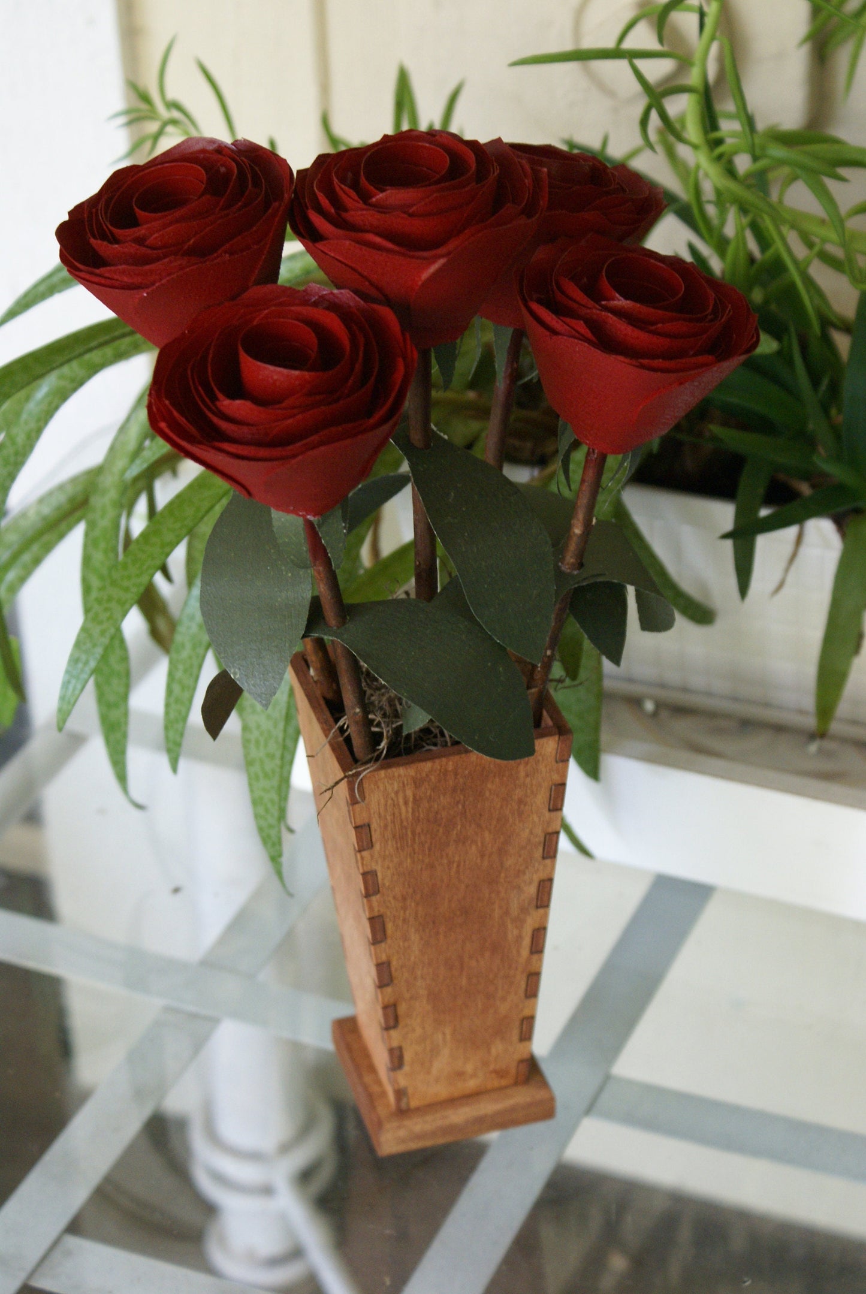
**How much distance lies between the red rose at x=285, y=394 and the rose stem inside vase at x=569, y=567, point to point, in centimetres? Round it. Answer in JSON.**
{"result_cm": 13}

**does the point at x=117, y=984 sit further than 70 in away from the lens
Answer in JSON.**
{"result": false}

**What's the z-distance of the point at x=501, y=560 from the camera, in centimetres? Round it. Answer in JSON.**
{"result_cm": 53}

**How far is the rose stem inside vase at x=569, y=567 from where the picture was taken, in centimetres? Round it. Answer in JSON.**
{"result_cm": 56}

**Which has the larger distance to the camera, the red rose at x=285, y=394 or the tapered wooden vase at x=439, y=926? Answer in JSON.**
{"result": "tapered wooden vase"}

